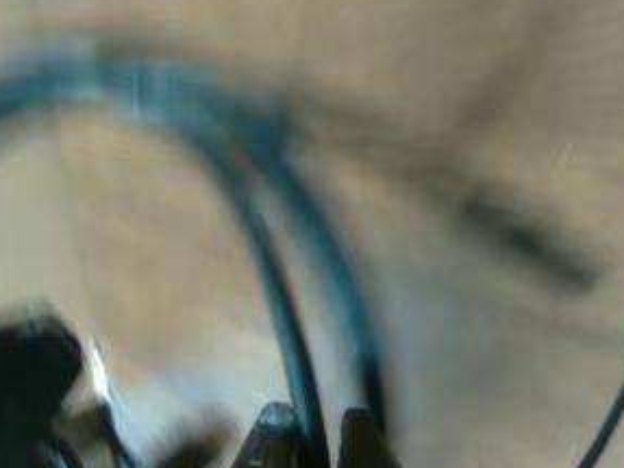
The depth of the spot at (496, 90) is 28.5 centimeters.
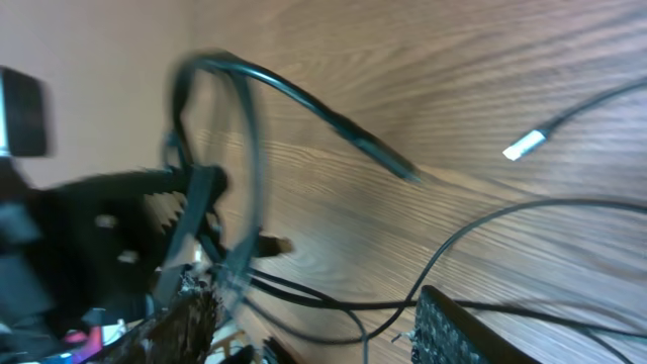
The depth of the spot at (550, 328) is 25.2 centimeters.
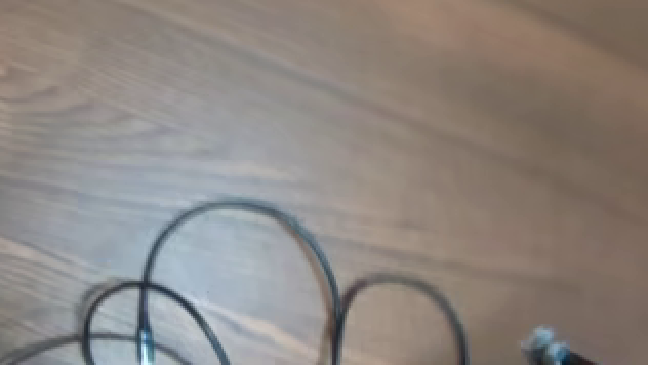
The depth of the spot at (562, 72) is 71.7 centimeters.
